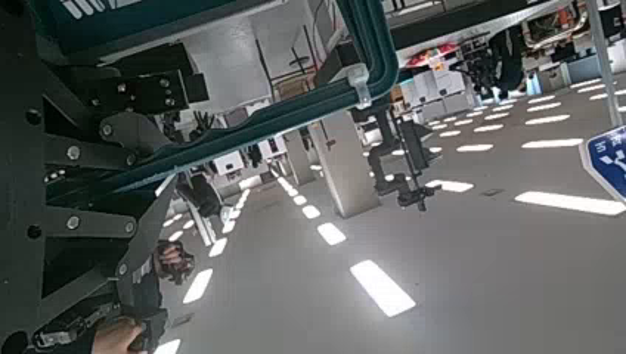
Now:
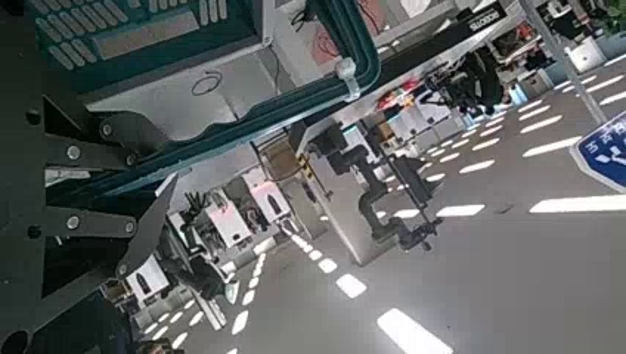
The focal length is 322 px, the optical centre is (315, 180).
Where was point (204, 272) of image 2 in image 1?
[204, 190]
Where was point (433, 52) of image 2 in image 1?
[481, 18]
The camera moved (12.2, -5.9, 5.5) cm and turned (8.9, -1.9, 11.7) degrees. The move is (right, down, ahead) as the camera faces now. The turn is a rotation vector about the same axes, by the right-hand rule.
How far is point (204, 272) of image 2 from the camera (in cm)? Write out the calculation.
In image 1: (204, 190)
Lens distortion: small
Corrected for the turn = (204, 190) rotated by (-8.9, 1.9, -11.7) degrees = (223, 262)
Shift in x = 223 − 204 = 19 px
Pixels from centre = 223 − 315 = -92 px
Depth = (focal length × move right − pixels from centre × move ahead) ÷ shift = (322 × 12.2 − (-92) × 5.5) ÷ 19 = (3928.4 − (-506)) ÷ 19 = 4434.4 ÷ 19 = 233.4 cm
